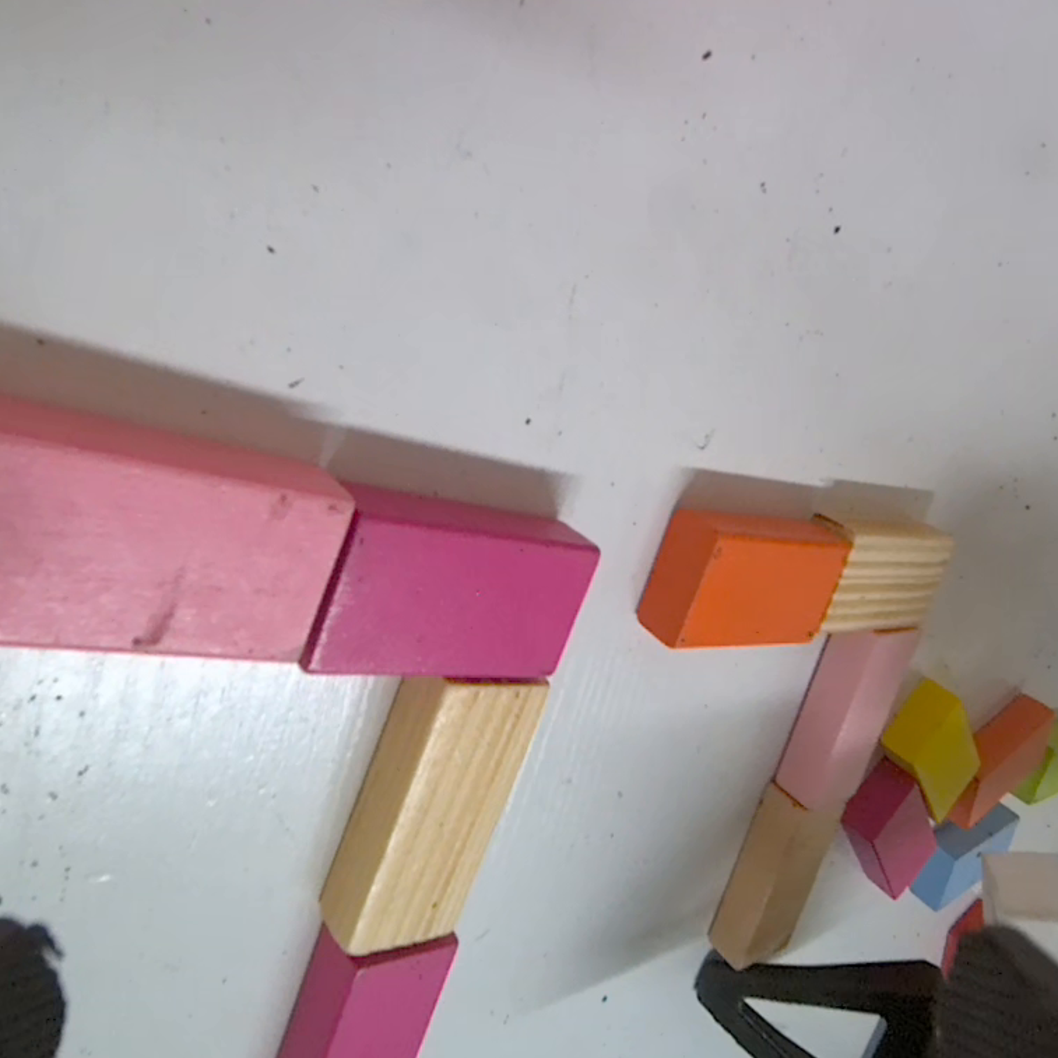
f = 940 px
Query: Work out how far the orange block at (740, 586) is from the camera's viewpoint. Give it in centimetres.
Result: 23 cm.
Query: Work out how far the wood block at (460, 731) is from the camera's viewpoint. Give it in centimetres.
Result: 19 cm.
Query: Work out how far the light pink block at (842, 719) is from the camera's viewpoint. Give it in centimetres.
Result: 29 cm.
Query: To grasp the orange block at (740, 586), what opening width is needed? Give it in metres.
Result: 0.03 m.
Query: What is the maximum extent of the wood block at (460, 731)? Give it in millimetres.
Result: 59 mm.
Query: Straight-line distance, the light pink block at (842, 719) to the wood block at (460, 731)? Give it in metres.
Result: 0.16 m.
